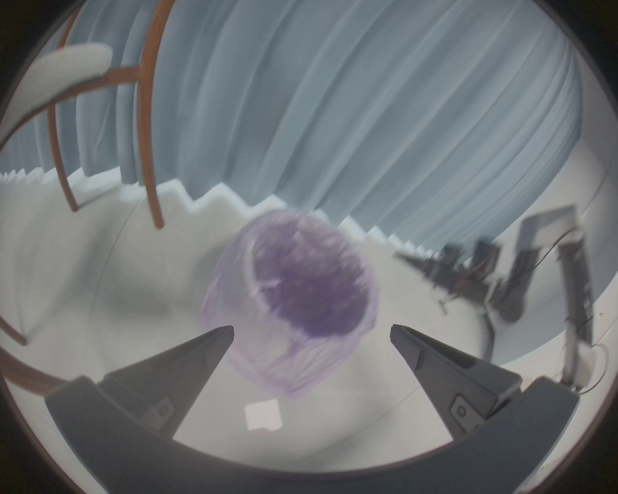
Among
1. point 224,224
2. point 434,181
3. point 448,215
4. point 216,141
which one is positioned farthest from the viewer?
point 448,215

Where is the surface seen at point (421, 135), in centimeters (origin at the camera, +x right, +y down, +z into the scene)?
(43.0, -42.9, 48.3)

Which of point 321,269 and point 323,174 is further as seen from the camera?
point 323,174

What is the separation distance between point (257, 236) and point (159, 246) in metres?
0.350

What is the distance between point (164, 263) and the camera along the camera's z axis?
1.119ft

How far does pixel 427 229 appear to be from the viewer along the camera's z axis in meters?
0.968

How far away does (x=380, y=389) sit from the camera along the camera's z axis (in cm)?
40.2

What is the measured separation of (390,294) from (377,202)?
426 mm

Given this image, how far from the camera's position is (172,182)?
1.503 feet

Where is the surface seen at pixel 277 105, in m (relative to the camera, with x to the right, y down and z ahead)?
(-0.078, -0.353, 0.333)

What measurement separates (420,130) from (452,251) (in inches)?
16.06

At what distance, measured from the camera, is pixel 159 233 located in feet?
1.214

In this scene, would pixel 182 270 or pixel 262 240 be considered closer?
pixel 262 240

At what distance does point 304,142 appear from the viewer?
480 mm

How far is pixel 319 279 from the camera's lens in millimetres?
352

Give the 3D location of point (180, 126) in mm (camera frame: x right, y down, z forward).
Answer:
(-368, -346, 335)

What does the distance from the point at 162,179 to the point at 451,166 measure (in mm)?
1152

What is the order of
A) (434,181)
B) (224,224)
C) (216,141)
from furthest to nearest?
(434,181), (224,224), (216,141)

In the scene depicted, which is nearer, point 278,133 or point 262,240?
point 262,240

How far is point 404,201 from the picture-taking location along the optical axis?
29.93 inches

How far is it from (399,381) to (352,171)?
2.574 feet

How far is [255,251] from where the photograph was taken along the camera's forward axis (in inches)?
8.49

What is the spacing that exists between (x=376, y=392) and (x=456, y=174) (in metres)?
0.956
